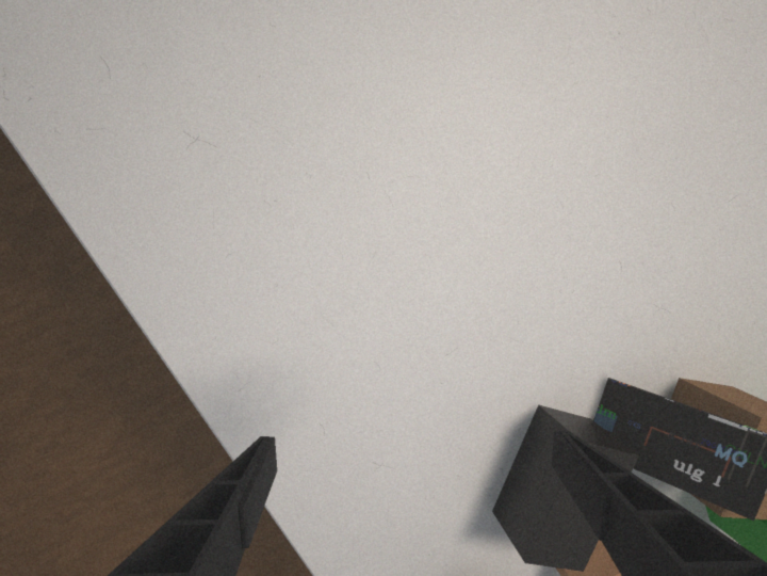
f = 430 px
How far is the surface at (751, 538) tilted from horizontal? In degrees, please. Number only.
90

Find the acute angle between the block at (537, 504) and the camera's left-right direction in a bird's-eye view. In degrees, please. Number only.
70

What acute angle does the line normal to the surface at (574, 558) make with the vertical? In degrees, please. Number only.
0

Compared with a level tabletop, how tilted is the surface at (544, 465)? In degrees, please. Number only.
90

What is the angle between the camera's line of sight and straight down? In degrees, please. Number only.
18

